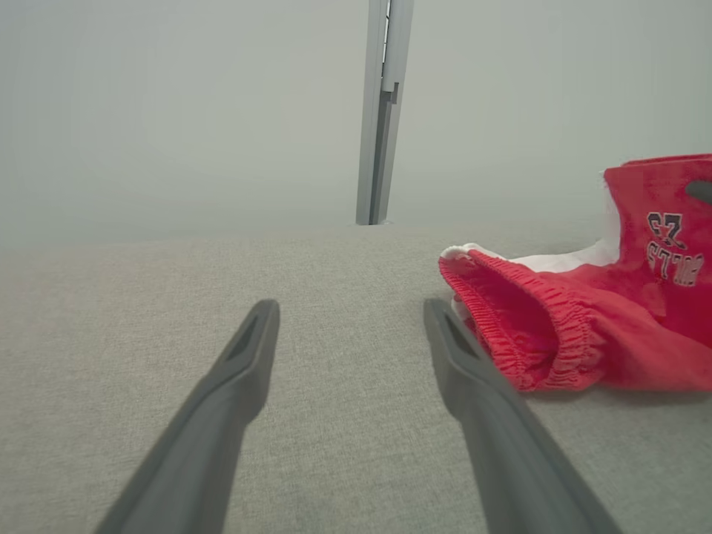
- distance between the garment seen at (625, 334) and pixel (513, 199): 705 millimeters
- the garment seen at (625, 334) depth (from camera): 195 millimeters
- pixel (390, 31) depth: 612 millimeters
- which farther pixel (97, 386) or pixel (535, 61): Pixel (535, 61)
